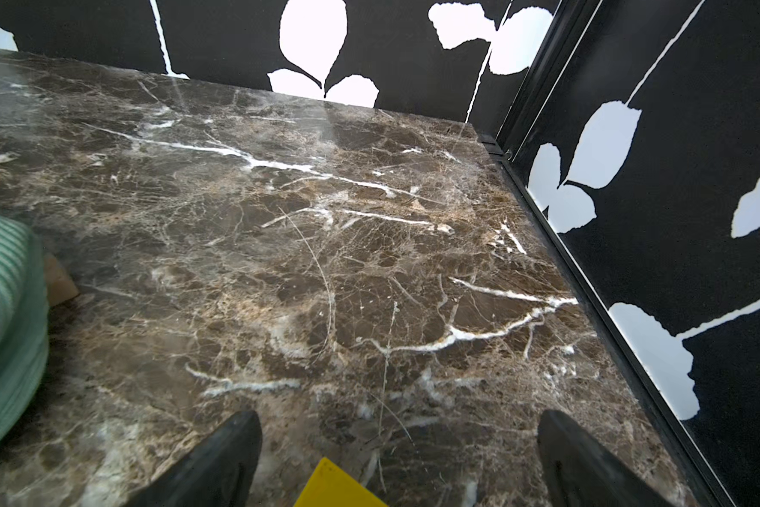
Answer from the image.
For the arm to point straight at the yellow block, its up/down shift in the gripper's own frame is 5 cm down.
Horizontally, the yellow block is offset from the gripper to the left.
